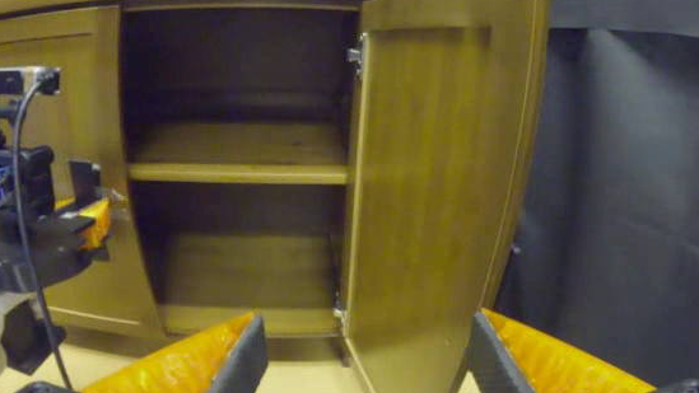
Q1. Looking at this photo, what's the depth of the surface at [310, 70]? [centimeters] No need to be exact.
A1. About 75 cm from the camera.

Q2. Looking at this photo, what's the depth of the surface at [563, 215]? [centimeters] No need to be exact.
A2. About 94 cm from the camera.

Q3. Looking at this photo, what's the depth of the surface at [457, 110]? [centimeters] No need to be exact.
A3. About 23 cm from the camera.

Q4. Looking at this photo, what's the depth of the surface at [206, 168]? [centimeters] No need to be exact.
A4. About 46 cm from the camera.

